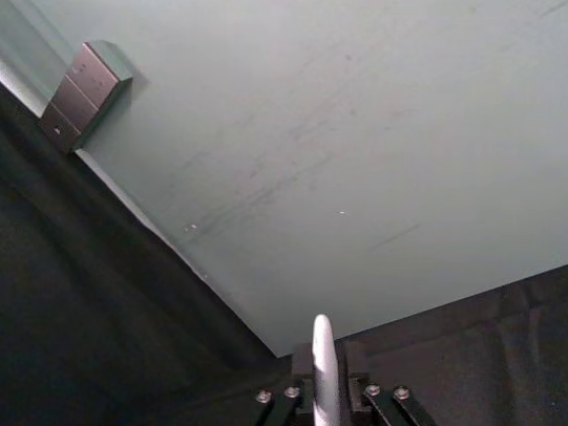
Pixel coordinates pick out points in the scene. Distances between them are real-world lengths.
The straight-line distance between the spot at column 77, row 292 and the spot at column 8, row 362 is 0.17 m.
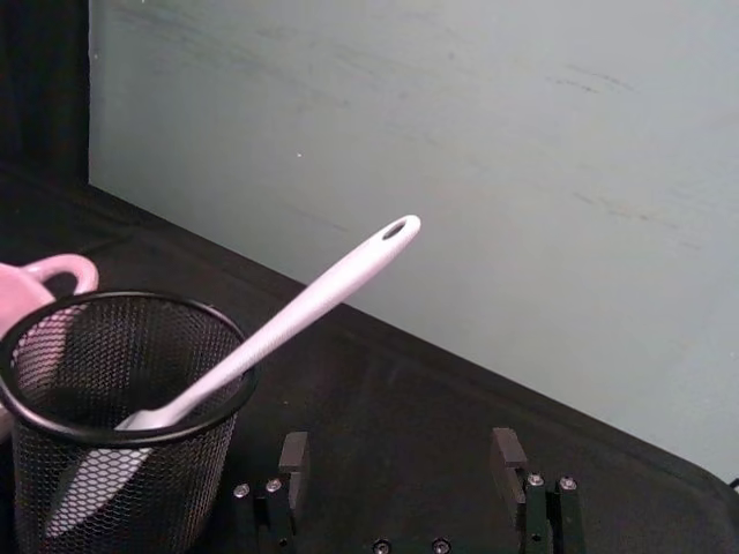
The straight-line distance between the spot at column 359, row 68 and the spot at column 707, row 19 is 0.43 m.
